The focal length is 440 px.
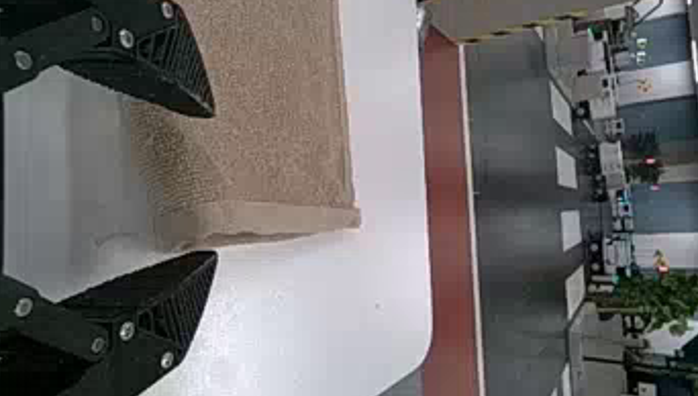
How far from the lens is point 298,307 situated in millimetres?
298

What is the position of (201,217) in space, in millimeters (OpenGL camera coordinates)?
(-67, -9, -207)

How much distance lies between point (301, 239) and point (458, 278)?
2714 mm

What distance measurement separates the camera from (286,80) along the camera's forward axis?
283 millimetres

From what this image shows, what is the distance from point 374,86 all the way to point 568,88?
8190 millimetres

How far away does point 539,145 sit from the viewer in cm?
529.1

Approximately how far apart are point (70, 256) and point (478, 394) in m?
3.282

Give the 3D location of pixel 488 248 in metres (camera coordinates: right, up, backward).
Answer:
(1.087, -0.387, -3.399)

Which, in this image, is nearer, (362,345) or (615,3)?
(362,345)

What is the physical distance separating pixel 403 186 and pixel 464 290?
269.1 centimetres

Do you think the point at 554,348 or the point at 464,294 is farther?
the point at 554,348

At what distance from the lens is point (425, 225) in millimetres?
452

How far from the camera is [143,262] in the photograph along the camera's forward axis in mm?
211

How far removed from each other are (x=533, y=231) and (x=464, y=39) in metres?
2.655

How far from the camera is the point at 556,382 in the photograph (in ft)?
16.527

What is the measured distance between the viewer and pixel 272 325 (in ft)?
0.910

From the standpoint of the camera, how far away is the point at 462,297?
2.913m

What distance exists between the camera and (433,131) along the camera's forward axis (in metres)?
2.668

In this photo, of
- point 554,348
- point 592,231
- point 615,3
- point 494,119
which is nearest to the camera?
point 615,3

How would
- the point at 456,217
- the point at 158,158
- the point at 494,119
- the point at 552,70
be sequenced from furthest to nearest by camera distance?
the point at 552,70
the point at 494,119
the point at 456,217
the point at 158,158

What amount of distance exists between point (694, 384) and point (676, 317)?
502.1 centimetres

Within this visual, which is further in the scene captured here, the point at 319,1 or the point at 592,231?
the point at 592,231

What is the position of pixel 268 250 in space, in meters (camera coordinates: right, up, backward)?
(-0.049, -0.032, -0.279)
